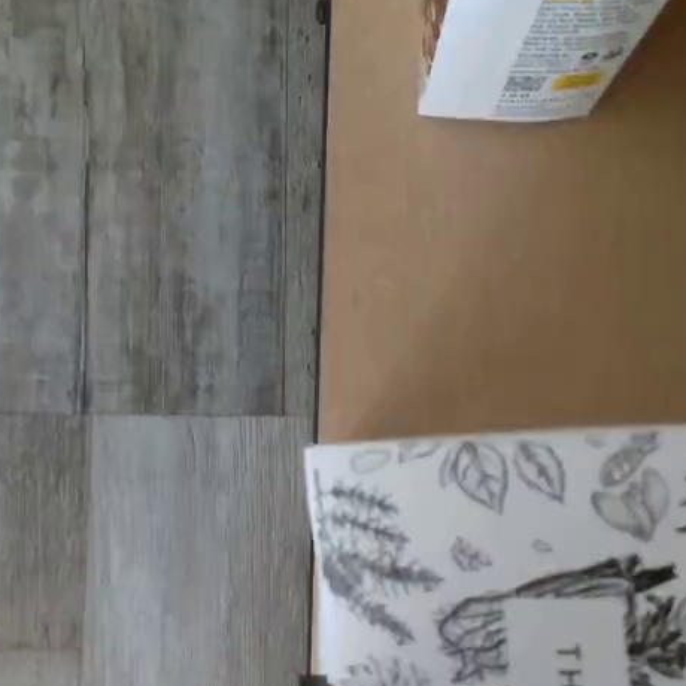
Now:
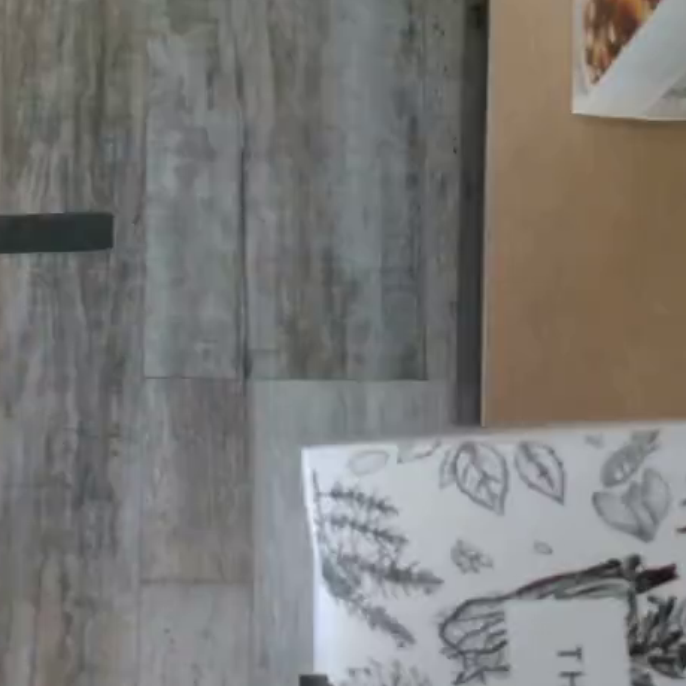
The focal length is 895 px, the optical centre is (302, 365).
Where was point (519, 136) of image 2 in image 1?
[360, 138]
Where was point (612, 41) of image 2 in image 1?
[433, 20]
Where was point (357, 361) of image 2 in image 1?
[208, 394]
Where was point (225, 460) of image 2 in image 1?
[58, 506]
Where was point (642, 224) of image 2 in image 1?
[494, 236]
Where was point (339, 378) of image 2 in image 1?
[188, 413]
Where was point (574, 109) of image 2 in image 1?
[420, 110]
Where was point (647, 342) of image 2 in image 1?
[501, 369]
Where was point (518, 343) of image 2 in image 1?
[356, 369]
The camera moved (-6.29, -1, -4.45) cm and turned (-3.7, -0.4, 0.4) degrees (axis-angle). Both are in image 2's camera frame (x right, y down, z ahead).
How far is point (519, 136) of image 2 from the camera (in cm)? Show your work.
Same point in image 1: (360, 138)
Lens distortion: small
Without the rotation = (360, 138) rotated by (3.7, 0.4, -0.4) degrees = (366, 75)
Disparity in x = 366 - 519 = -153 px
Pixels from centre = 366 - 302 = 64 px
Depth = (focal length * move right - pixels from centre * move ahead) / disparity = (895 * (-6.29) - 64 * (-4.45)) / (-153) = (-5629.55 - (-284.8)) / (-153) = -5344.75 / (-153) = 34.9 cm
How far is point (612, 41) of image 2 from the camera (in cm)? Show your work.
Same point in image 1: (433, 20)
Lens distortion: small
Without the rotation = (433, 20) rotated by (3.7, 0.4, -0.4) degrees = (440, -50)
Disparity in x = 440 - 612 = -172 px
Pixels from centre = 440 - 302 = 138 px
Depth = (focal length * move right - pixels from centre * move ahead) / disparity = (895 * (-6.29) - 138 * (-4.45)) / (-172) = (-5629.55 - (-614.1)) / (-172) = -5015.45 / (-172) = 29.2 cm
